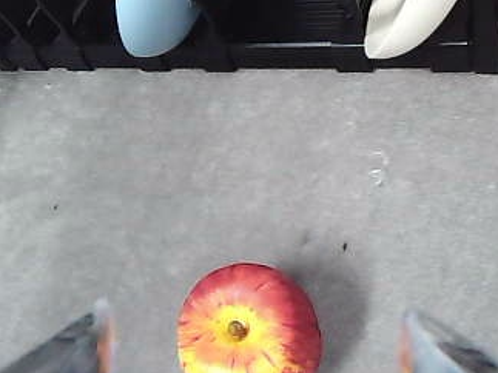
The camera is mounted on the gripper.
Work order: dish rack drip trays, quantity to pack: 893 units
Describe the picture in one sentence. A red and yellow apple sits on a grey surface, with a black rack holding a light blue item and a white item at the top edge and blurry gripper fingers in the lower corners.
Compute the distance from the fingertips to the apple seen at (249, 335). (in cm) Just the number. 19.8
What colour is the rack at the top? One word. Black
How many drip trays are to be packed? 893 units
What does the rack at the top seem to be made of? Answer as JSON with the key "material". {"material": "plastic"}
